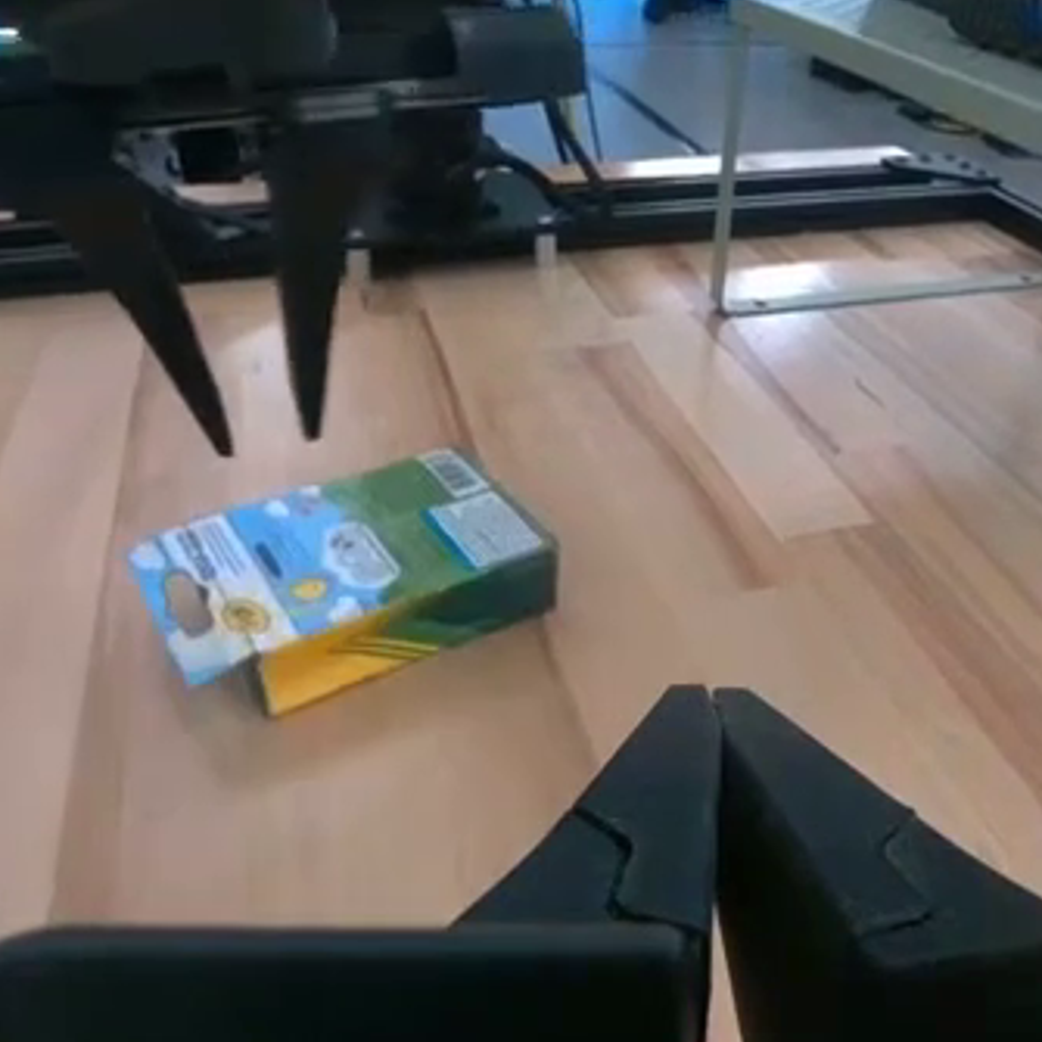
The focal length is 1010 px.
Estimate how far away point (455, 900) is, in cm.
24.3
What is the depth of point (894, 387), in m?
0.477
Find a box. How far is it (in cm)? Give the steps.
Pixel: (321, 583)
Opposite edges: (169, 643), (520, 508)
Size in pixels = sqrt((520 - 169)^2 + (643 - 508)^2) = 376 px
Real size ≈ 11.2 cm
Distance = focal length * real size / size in pixels = 1010 * 11.2 / 376 = 30.1 cm
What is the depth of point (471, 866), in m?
0.252
